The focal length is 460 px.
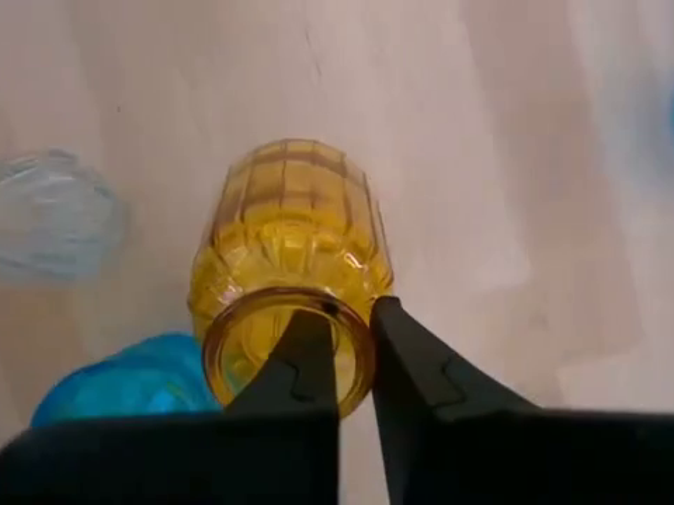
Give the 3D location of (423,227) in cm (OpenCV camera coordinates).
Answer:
(4.3, -1.2, 23.7)

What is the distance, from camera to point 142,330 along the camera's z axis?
0.237 metres

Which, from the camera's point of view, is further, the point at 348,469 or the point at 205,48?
the point at 348,469

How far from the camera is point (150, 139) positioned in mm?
228

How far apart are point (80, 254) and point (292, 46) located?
154mm

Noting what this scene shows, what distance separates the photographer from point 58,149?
226 mm

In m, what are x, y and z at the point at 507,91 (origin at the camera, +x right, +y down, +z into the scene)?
(0.084, -0.080, 0.233)

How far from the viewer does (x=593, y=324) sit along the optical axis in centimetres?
24.5

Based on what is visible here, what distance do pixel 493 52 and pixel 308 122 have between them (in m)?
0.097

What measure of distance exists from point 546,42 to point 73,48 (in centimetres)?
23.7

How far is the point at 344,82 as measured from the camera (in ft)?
0.752

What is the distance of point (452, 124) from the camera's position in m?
0.233

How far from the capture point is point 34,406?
0.238 m

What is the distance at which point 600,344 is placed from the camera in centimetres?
24.6

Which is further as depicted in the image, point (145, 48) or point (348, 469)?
point (348, 469)

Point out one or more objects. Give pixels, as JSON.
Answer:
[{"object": "ribbed amber vase", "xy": [289, 223]}]

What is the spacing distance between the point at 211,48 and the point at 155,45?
0.029m
